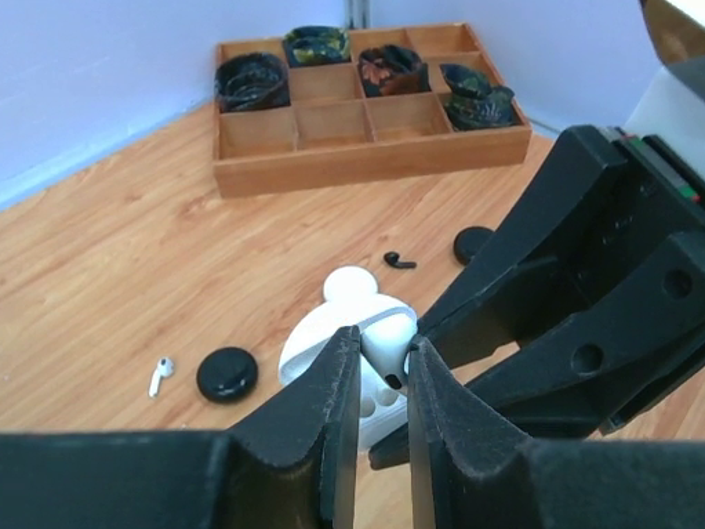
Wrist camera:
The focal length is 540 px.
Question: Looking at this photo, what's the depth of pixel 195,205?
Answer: 595 millimetres.

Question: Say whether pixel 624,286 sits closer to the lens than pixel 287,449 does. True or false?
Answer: False.

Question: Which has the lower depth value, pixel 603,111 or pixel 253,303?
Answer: Pixel 253,303.

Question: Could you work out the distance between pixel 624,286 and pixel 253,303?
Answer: 395 millimetres.

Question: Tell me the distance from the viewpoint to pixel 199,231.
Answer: 566 millimetres.

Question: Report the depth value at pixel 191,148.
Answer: 662 millimetres.

